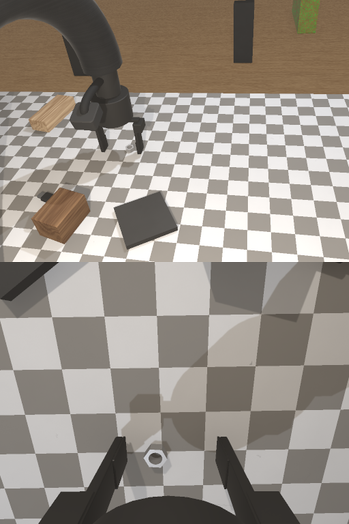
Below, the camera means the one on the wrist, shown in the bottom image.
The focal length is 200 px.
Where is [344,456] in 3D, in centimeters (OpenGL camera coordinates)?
(14.2, -5.3, -16.5)

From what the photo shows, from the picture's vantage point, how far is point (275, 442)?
6.30 inches

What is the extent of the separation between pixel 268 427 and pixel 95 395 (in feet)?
0.45

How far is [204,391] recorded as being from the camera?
0.15 metres

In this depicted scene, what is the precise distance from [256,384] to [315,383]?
0.143 ft

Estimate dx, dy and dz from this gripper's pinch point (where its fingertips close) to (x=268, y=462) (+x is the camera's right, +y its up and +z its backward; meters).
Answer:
(0.082, -0.015, -0.013)

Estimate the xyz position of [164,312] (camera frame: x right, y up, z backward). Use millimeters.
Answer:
(-7, 53, -130)

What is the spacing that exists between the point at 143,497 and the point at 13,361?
14.8cm

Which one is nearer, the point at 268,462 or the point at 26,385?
the point at 26,385

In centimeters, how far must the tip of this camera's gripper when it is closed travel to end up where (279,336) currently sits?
11.2

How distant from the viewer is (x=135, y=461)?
164 millimetres

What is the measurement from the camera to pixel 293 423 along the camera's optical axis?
0.508 feet

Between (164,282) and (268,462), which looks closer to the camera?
(164,282)

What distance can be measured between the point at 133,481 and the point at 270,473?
11.8 cm

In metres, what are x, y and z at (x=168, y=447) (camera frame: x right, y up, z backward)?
(-0.005, -0.044, -0.161)

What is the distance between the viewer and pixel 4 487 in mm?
171

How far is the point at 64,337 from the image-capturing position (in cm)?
13.4

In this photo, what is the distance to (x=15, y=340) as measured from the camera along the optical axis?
13.4cm

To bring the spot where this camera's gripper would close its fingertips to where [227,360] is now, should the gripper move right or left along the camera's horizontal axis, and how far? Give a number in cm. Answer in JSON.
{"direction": "right", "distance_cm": 4.0}

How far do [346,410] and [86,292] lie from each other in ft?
0.68

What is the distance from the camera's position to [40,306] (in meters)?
0.13

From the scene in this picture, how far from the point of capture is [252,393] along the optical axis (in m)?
0.15

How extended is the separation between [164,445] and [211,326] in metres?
0.10
